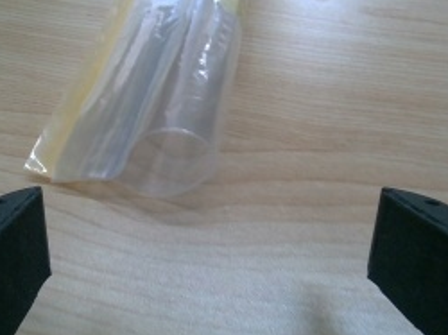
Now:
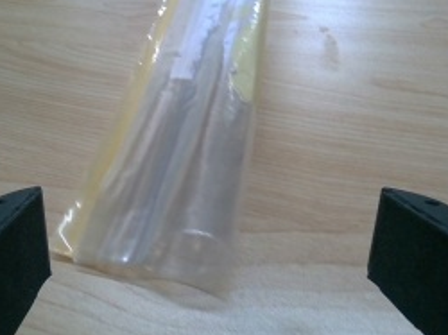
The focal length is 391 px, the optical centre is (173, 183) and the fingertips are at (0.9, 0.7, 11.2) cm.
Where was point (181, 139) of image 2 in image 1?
[163, 61]
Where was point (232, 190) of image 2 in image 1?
[213, 110]
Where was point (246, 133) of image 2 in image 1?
[228, 54]
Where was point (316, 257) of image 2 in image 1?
[302, 173]
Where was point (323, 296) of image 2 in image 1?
[309, 210]
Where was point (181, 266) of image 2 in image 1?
[163, 184]
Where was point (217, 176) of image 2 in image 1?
[199, 95]
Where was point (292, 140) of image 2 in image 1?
[279, 65]
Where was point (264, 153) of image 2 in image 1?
[248, 77]
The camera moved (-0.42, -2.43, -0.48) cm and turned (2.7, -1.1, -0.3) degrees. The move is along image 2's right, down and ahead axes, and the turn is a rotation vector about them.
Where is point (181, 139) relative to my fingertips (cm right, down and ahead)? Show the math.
Same point in image 1: (163, 61)
Lens distortion: small
Without the rotation = (163, 61) rotated by (-2.7, 1.1, 0.3) degrees = (171, 81)
Parallax in y = 81 - 139 = -58 px
Pixels from centre = 81 - 183 = -102 px
Depth = (focal length * move down - pixels from centre * move ahead) / parallax = (391 * (-2.43) - (-102) * (-0.48)) / (-58) = (-950.13 - 48.96) / (-58) = -999.09 / (-58) = 17.2 cm
Right of the camera = (x - centre x) * depth / focal length = (181 - 173) * 17.2 / 391 = 0.4 cm
Down from the camera = (y - centre y) * depth / focal length = (139 - 183) * 17.2 / 391 = -1.9 cm
Offset = (right, down, depth) - fingertips = (0.4, -1.9, 17.2) - (0.9, 0.7, 11.2) = (-0.5, -2.6, 6.0) cm
Would the fingertips close on that exact spot? no
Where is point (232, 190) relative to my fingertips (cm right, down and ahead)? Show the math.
Same point in image 1: (213, 110)
Lens distortion: small
Without the rotation = (213, 110) rotated by (-2.7, 1.1, 0.3) degrees = (221, 129)
Parallax in y = 129 - 190 = -61 px
Pixels from centre = 129 - 183 = -54 px
Depth = (focal length * move down - pixels from centre * move ahead) / parallax = (391 * (-2.43) - (-54) * (-0.48)) / (-61) = (-950.13 - 25.92) / (-61) = -976.05 / (-61) = 16.0 cm
Right of the camera = (x - centre x) * depth / focal length = (232 - 173) * 16.0 / 391 = 2.4 cm
Down from the camera = (y - centre y) * depth / focal length = (190 - 183) * 16.0 / 391 = 0.3 cm
Offset = (right, down, depth) - fingertips = (2.4, 0.3, 16.0) - (0.9, 0.7, 11.2) = (1.5, -0.4, 4.8) cm
Would the fingertips close on that exact spot? no
